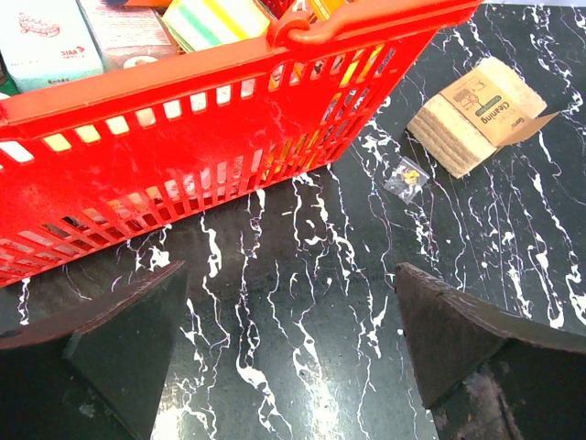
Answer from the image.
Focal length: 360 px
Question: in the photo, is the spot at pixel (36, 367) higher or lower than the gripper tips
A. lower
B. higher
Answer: A. lower

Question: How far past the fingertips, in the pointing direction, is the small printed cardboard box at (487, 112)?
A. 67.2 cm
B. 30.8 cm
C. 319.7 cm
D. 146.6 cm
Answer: B. 30.8 cm

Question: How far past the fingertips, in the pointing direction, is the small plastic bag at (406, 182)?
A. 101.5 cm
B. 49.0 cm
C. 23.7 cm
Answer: C. 23.7 cm

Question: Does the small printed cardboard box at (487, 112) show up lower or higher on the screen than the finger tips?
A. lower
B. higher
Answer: B. higher

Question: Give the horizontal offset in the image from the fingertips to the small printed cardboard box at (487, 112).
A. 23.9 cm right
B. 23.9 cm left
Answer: A. 23.9 cm right

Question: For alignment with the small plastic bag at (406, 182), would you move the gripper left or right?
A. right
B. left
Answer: A. right

